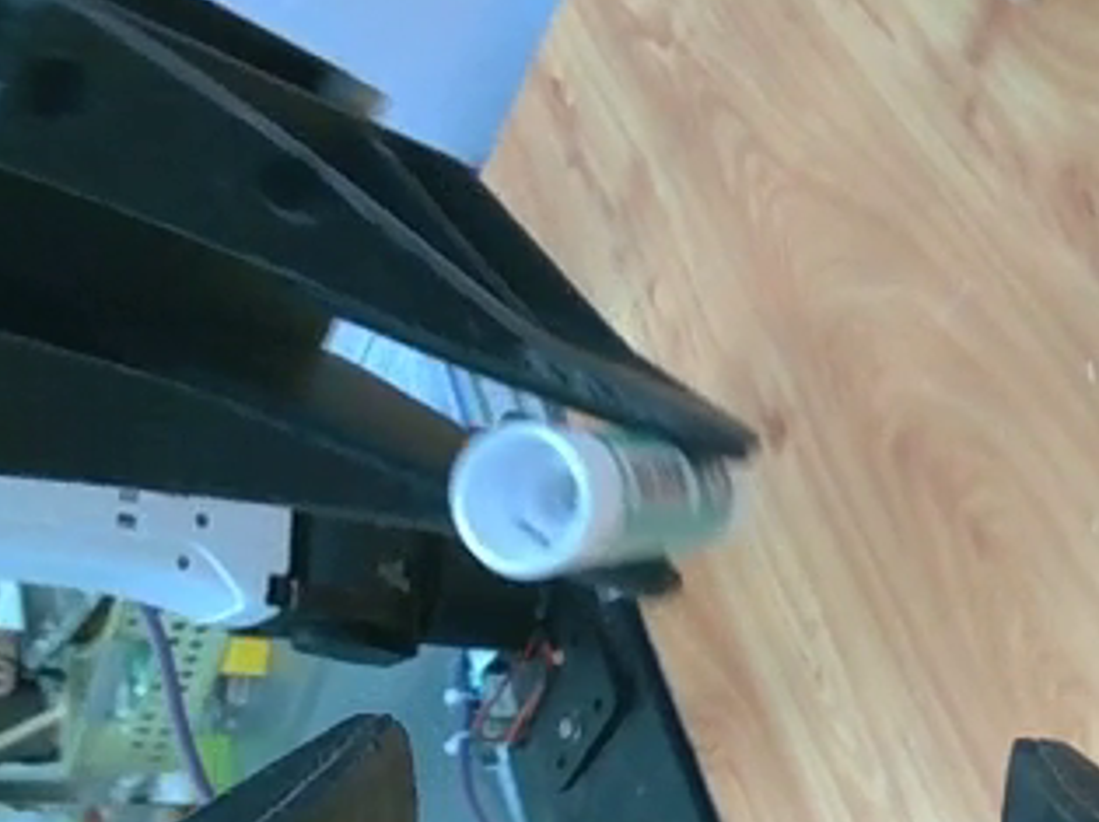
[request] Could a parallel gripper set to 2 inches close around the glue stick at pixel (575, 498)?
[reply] yes
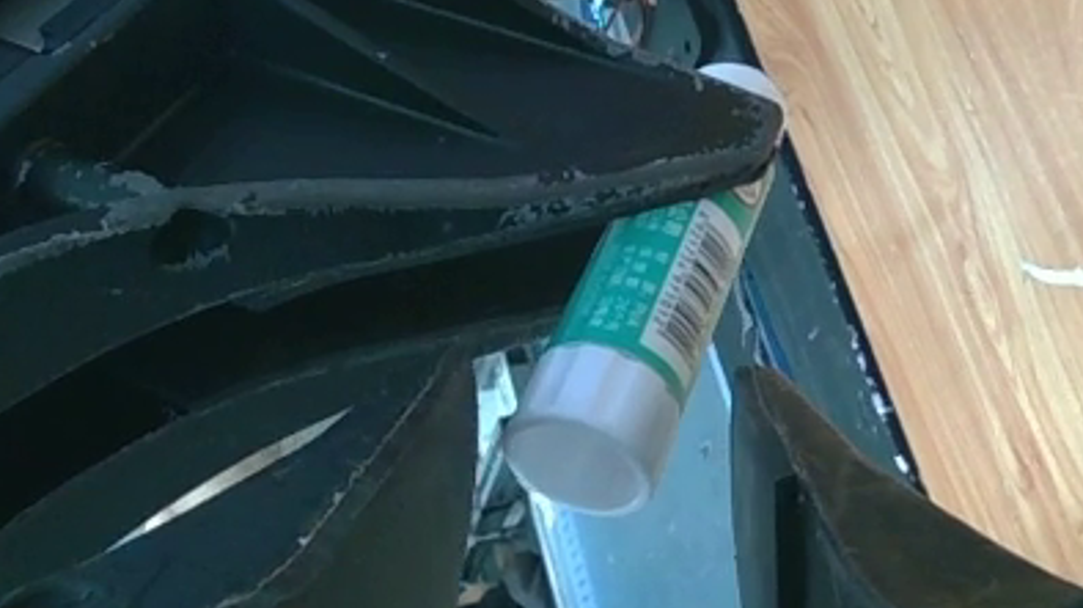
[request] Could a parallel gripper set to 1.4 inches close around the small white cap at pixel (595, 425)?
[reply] yes
